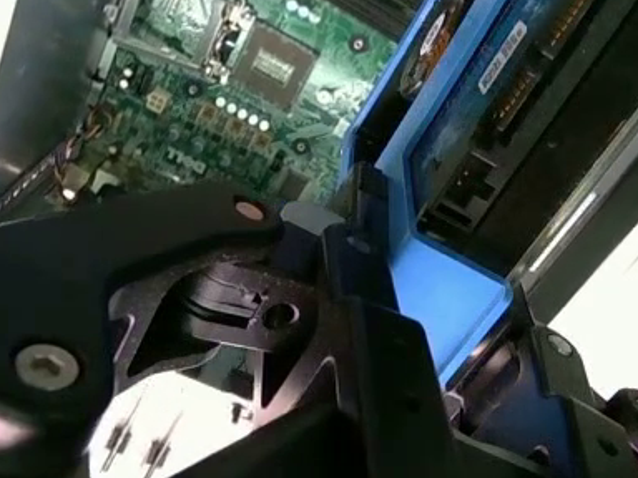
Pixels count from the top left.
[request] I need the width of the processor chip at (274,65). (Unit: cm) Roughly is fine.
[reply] 4 cm.
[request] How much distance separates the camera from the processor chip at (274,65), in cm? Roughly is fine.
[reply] 39 cm.
